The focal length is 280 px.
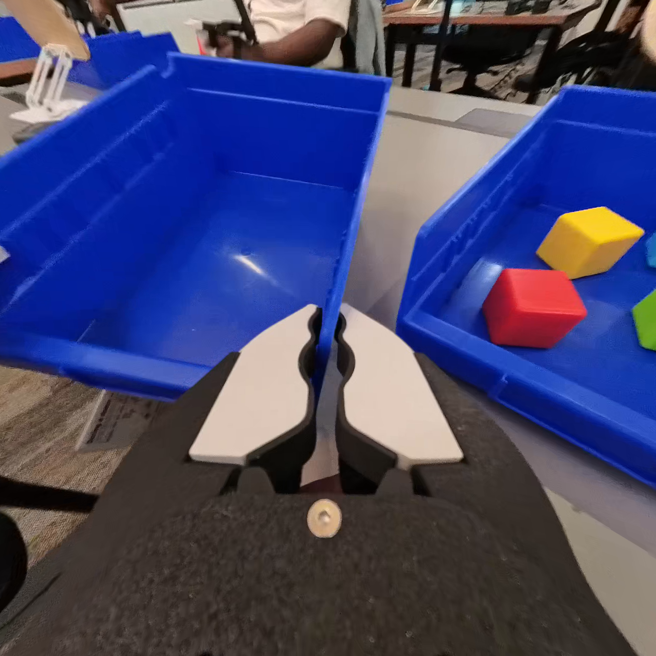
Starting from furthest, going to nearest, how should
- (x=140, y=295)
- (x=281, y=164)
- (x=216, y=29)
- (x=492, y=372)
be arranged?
(x=216, y=29)
(x=281, y=164)
(x=140, y=295)
(x=492, y=372)

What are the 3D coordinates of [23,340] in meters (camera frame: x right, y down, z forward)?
(-0.156, 0.006, 0.141)

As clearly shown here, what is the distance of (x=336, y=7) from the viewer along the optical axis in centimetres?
86.4

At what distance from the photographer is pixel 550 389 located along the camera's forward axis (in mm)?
135

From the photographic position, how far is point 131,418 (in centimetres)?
46.1

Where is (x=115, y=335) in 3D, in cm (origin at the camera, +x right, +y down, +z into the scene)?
(-16.5, 0.6, 21.4)

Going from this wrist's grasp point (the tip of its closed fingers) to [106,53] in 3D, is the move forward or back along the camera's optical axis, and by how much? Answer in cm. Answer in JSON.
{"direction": "forward", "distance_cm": 67.1}

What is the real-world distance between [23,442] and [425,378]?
1.372 metres

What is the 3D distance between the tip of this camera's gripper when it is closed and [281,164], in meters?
0.248

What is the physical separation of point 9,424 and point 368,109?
4.711 ft

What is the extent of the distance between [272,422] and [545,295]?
19.7cm

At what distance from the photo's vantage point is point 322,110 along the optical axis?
26.3 cm

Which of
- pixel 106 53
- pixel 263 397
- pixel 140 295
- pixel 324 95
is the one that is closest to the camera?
pixel 263 397

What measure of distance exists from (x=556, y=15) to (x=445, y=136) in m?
1.946

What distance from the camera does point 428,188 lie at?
0.361m

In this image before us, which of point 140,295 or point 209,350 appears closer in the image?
point 209,350

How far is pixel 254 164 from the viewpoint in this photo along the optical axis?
0.317m

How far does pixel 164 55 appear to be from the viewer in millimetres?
907

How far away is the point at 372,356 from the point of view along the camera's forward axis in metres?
0.093

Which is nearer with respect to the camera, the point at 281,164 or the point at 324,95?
the point at 324,95

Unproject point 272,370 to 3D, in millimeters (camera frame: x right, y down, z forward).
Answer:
(-18, 14, 87)

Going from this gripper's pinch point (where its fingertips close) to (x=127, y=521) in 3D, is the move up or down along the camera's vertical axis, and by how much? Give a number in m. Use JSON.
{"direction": "down", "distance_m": 0.046}

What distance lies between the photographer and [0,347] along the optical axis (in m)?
0.139

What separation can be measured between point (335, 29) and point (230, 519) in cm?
130.4

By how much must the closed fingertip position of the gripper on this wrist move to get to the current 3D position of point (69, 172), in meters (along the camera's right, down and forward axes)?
(-0.177, -0.097, 0.046)

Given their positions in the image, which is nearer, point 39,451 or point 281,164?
point 281,164

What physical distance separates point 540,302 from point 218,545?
21.0 centimetres
